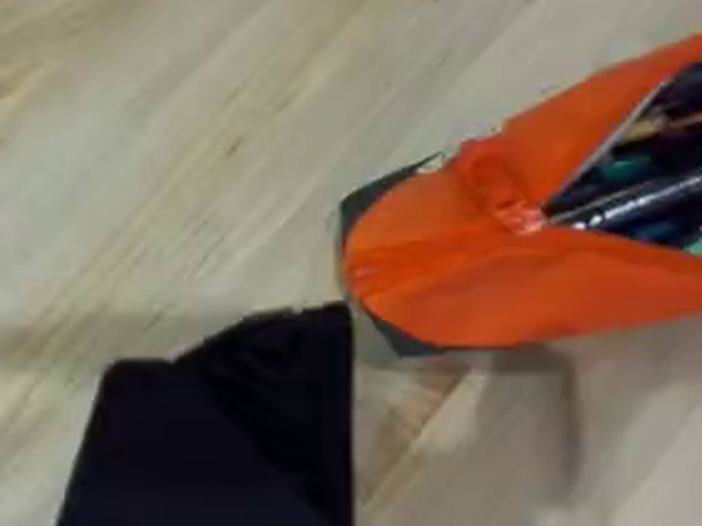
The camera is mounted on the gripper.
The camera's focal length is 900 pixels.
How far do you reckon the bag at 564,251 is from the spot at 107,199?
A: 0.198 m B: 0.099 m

A

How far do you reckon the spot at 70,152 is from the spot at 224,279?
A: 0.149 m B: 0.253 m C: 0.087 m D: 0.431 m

C

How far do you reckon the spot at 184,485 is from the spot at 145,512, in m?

0.006 m

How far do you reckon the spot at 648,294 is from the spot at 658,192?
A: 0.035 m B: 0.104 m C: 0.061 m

C

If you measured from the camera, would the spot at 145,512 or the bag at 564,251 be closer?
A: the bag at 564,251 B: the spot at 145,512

B

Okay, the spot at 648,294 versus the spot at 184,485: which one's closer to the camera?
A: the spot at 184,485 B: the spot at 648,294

A

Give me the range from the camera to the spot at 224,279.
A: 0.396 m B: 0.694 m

A

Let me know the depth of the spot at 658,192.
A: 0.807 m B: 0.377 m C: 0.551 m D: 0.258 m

B

